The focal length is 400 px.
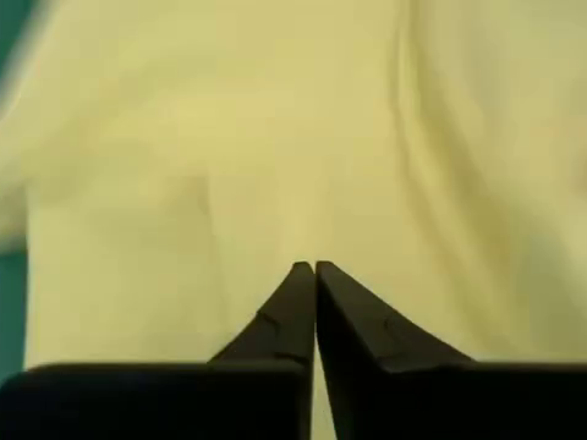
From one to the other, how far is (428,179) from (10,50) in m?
0.254

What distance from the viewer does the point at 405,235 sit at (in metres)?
0.187

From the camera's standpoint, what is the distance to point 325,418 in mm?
162

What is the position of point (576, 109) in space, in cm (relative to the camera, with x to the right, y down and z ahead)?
(14.0, -5.5, 20.2)

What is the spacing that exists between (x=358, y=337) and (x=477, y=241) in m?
0.138

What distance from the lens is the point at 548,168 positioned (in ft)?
0.630

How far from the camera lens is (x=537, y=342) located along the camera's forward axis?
0.563ft

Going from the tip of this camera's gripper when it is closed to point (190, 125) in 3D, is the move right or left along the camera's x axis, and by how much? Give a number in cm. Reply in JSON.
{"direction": "left", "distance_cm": 6.0}

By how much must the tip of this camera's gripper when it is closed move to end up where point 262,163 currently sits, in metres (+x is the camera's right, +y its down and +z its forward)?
(-0.022, -0.048, 0.091)

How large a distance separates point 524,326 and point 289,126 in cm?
14.2

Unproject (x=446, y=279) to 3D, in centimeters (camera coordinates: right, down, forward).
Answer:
(6.8, 2.7, 18.1)

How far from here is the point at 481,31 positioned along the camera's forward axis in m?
0.217

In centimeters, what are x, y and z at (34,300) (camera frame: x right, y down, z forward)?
(-12.2, 3.8, 18.0)

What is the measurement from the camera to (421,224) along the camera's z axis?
7.44 inches

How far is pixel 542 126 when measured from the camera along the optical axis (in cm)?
20.0

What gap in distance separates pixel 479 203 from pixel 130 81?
191 millimetres

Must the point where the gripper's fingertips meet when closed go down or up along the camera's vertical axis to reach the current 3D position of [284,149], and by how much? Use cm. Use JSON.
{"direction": "up", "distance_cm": 5.5}

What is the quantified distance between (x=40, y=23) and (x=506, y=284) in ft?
0.953

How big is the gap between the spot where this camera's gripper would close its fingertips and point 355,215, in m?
0.087

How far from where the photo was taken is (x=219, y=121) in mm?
207

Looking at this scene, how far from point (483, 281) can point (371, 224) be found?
0.181 ft

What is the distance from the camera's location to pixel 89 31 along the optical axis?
0.225m
